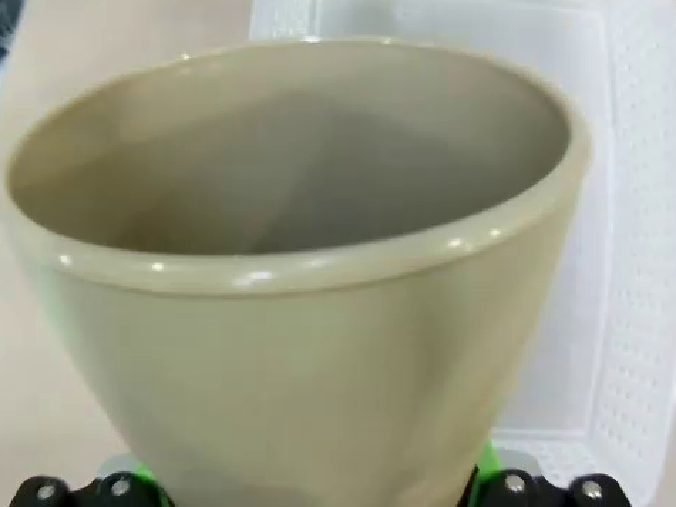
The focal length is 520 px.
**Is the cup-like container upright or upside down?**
It is upright, with its open rim facing up.

**Depth estimate for the basket at (631, 248), please. Report lengths in mm. Tell me briefly.**
Around 265 mm.

**Estimate the real-world distance between the surface at (642, 247) and the basket at (631, 248). Report lengths in mm. Tell me briefly.**
Somewhere around 14 mm.

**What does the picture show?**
A gripper holds a shiny beige cup or pot above a pale surface, with a white perforated plastic basket behind it.

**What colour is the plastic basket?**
Translucent white

